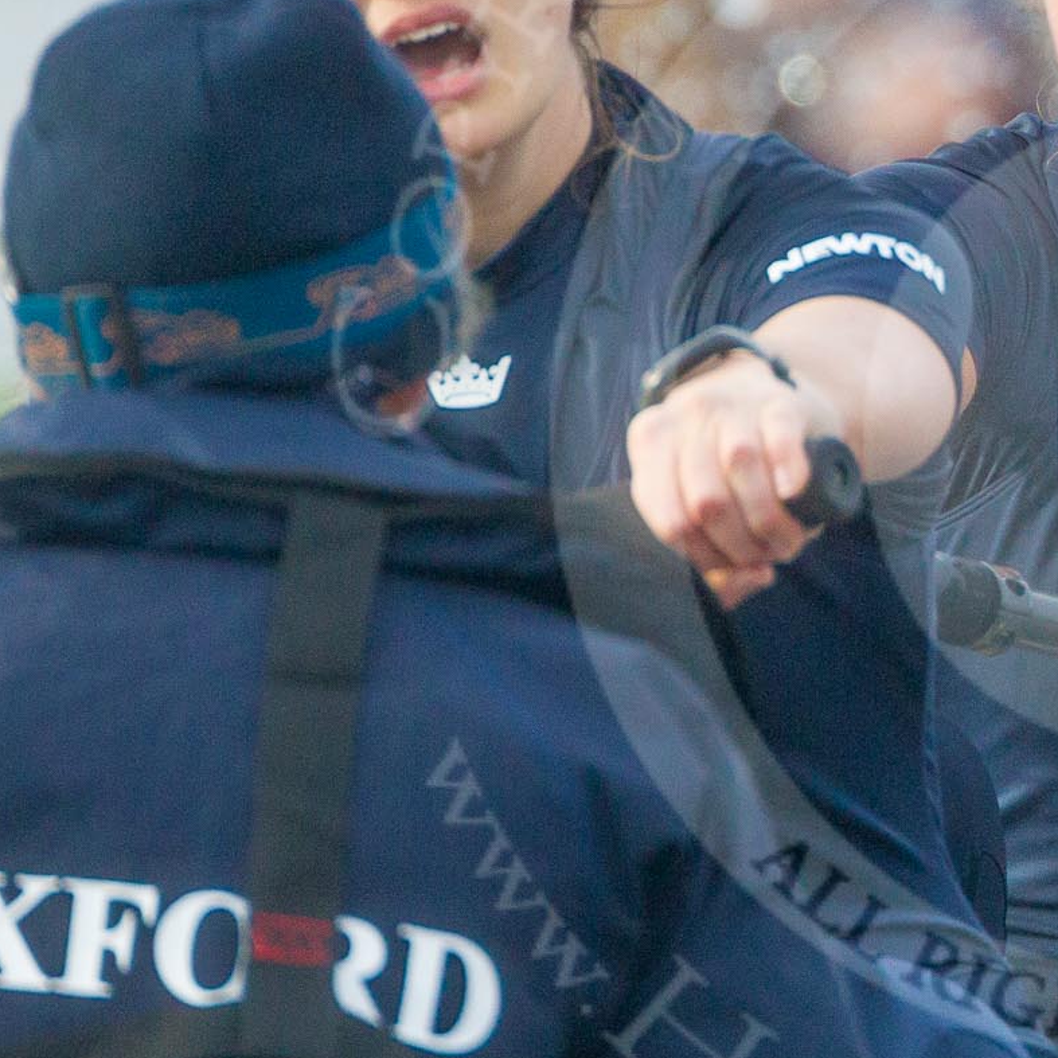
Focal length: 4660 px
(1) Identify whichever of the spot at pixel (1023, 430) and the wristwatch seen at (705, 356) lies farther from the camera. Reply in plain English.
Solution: I'd go with the spot at pixel (1023, 430).
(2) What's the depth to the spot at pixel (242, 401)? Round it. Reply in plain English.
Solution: Somewhere near 6 feet.
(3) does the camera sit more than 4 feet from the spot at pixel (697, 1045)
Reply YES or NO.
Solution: YES.
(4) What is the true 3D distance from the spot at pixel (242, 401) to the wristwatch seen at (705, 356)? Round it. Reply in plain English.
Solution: Roughly 1 foot.
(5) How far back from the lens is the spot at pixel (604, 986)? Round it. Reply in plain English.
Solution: Around 6 feet.
